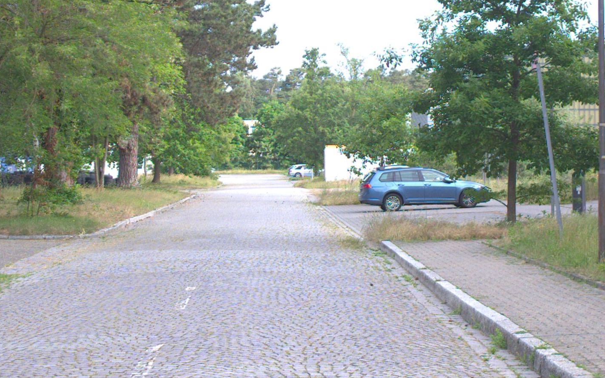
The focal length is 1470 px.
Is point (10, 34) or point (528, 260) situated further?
point (10, 34)

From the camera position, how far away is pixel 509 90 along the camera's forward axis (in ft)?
92.5

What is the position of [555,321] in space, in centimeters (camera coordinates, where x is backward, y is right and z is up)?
(-1357, 234, -122)

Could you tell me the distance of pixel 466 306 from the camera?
16.4 m

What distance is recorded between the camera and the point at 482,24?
2849cm

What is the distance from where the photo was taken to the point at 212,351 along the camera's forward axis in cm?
1196

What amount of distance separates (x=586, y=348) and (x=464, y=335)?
2.50 meters

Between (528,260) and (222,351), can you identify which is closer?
(222,351)

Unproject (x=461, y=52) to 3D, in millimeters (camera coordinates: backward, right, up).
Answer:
(-27796, 3008, 2574)

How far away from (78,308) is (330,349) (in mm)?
4575

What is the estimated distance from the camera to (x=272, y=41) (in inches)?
2893

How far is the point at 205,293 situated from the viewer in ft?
57.0

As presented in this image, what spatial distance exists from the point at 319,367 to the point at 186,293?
21.0 ft

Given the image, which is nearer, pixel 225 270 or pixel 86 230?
pixel 225 270

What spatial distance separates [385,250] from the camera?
89.7 feet

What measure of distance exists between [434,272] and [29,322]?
7.11 m

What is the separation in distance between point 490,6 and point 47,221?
1132 centimetres

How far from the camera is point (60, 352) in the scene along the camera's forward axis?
12099 mm

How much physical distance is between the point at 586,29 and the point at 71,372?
22488 mm

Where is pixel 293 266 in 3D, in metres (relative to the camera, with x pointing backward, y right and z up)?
(-22.32, -0.14, -1.18)

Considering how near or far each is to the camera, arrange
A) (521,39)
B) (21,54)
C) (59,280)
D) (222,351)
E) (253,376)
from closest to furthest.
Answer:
(253,376) < (222,351) < (59,280) < (521,39) < (21,54)

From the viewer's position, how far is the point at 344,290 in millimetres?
18436

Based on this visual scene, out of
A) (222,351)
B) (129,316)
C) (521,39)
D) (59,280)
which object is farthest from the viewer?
(521,39)
